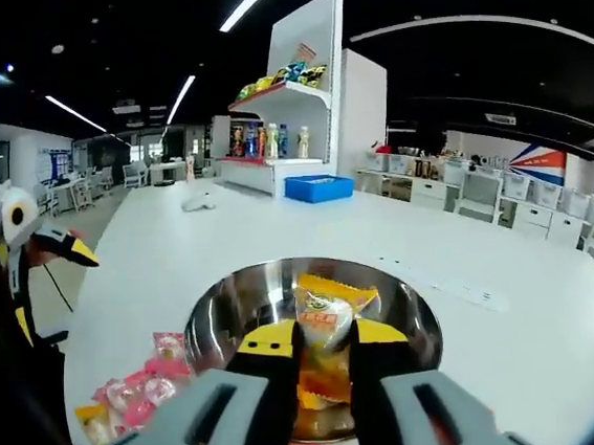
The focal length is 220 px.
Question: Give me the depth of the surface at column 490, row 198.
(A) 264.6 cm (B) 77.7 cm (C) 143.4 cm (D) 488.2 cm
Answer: (C)

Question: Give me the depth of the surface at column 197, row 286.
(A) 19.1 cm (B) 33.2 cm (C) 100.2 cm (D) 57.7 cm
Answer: (B)

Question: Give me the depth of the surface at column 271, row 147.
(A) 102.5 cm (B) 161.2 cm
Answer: (A)

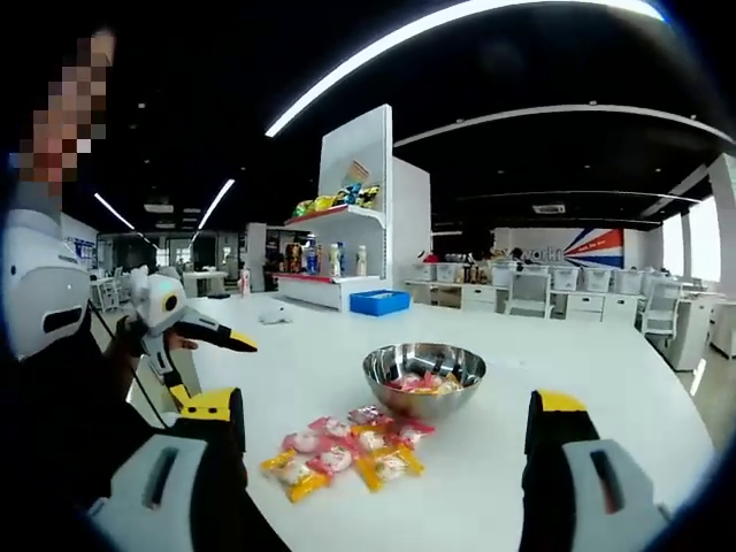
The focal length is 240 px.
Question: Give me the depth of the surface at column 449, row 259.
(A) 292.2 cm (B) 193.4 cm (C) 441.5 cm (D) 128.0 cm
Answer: (A)

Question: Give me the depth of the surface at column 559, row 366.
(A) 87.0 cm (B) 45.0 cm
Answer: (B)

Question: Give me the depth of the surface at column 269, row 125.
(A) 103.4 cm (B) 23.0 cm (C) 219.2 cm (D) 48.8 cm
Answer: (C)

